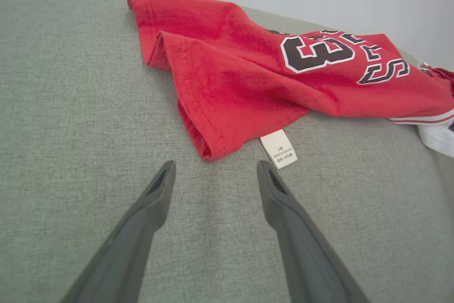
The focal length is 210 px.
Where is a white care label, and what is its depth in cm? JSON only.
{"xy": [276, 143], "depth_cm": 17.3}
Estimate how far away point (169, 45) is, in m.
0.141
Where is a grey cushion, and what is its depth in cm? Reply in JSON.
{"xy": [65, 131], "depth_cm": 13.4}
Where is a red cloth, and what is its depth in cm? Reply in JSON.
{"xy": [244, 91], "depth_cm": 17.0}
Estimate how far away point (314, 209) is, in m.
0.162
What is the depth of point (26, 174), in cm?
11.8
